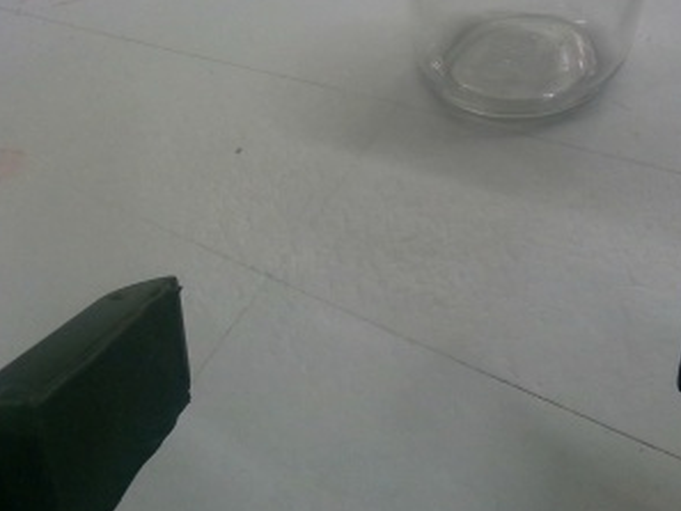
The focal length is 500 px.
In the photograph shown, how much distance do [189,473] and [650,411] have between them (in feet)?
0.410

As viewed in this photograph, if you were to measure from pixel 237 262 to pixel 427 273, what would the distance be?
6.8 centimetres

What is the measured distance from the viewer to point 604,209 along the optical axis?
0.516 ft

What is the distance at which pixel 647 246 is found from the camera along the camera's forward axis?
0.146 metres

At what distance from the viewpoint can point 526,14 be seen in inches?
8.90

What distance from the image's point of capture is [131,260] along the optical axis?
0.192 meters

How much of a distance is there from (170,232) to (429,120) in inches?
4.33

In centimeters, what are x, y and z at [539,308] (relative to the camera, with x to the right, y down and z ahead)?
(6.0, 1.6, 14.4)

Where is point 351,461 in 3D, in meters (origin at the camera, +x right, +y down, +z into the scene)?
(0.003, 0.055, 0.132)

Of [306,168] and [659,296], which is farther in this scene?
[306,168]

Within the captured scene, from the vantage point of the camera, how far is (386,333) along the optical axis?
151 mm

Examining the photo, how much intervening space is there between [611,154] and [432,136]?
66 mm

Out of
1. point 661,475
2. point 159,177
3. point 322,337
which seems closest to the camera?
point 661,475

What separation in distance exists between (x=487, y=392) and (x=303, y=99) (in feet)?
0.494

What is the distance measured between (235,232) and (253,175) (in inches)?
1.12

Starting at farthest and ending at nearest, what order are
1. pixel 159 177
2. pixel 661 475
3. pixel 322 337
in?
pixel 159 177
pixel 322 337
pixel 661 475

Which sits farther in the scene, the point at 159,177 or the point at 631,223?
the point at 159,177

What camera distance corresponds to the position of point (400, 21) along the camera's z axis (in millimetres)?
243

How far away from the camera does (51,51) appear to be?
296mm

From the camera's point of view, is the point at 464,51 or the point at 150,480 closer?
the point at 150,480

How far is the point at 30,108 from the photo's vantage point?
0.873ft

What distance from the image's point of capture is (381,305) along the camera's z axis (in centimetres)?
15.7

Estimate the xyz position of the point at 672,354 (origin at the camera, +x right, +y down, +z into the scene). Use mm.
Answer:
(91, 27, 127)
